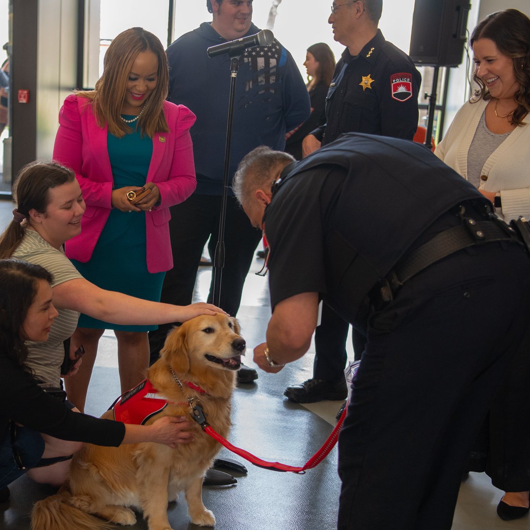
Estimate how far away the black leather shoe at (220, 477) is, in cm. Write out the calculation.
Edges: (204, 476), (237, 482)
True size across the line of sight ~ 12.3 cm
Apparent size = sqrt((237 - 204)**2 + (482 - 476)**2) = 34 px
Focal length ~ 600 px
Depth = focal length * true size / apparent size = 600 * 12.3 / 34 = 217.1 cm
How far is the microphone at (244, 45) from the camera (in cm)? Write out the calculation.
Edges: (208, 56), (273, 34)
True size across the line of sight ~ 28.3 cm
Apparent size = sqrt((273 - 208)**2 + (56 - 34)**2) = 69 px
Depth = focal length * true size / apparent size = 600 * 28.3 / 69 = 246.1 cm
